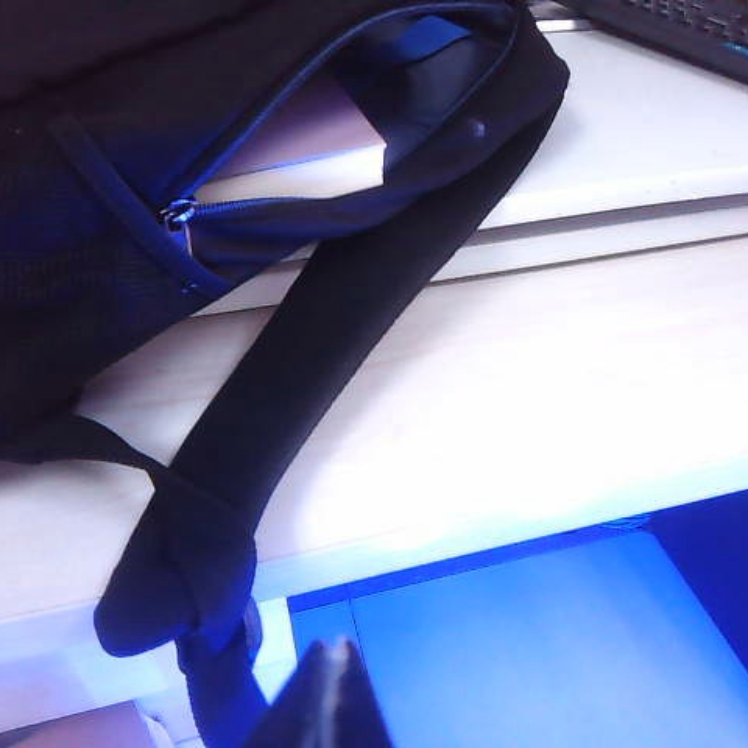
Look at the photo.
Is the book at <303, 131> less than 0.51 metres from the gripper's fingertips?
Yes
